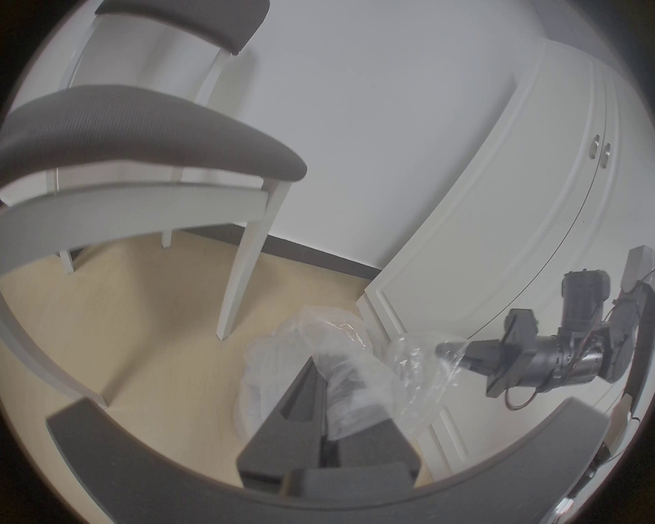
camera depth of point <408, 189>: 73.8 centimeters
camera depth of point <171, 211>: 11.1 centimeters
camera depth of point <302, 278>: 75.8 centimeters
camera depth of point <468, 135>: 59.9 centimeters
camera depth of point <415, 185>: 73.5 centimeters
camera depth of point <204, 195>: 13.0 centimeters
